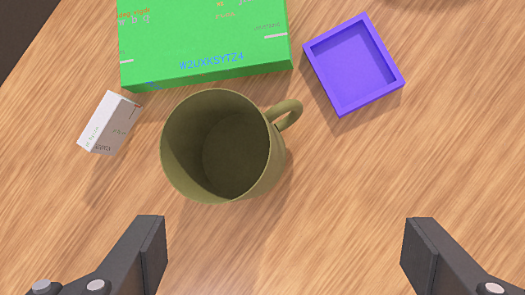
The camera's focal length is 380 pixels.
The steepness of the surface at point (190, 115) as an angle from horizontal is 89°.
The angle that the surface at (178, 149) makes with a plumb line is 1°.
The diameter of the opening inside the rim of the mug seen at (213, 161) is 3.5 inches.
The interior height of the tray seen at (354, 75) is 0.3 inches.
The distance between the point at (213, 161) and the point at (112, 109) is 4.4 inches.
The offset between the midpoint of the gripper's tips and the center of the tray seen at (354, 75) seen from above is 5.7 inches.
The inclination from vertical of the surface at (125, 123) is 0°.
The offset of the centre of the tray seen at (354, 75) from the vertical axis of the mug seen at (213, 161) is 5.5 inches.
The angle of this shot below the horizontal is 77°.
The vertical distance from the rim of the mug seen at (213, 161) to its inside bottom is 3.7 inches.
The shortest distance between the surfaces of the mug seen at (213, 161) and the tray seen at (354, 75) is 1.4 inches.
